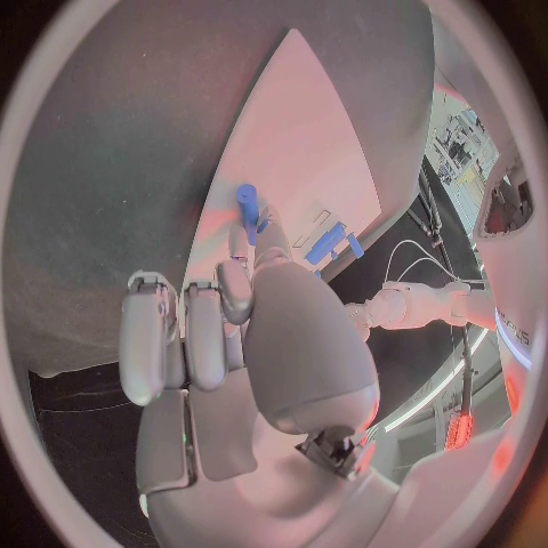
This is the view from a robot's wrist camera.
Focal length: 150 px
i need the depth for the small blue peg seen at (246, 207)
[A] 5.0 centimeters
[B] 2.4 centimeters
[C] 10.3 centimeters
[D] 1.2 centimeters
C
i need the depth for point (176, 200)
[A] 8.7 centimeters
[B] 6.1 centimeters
A
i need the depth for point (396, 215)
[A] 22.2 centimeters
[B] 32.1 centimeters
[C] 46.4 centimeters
C
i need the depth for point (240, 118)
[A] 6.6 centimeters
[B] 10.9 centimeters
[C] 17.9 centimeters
A
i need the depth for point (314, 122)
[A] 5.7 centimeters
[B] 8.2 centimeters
B
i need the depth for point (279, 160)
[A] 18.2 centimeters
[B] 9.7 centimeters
B
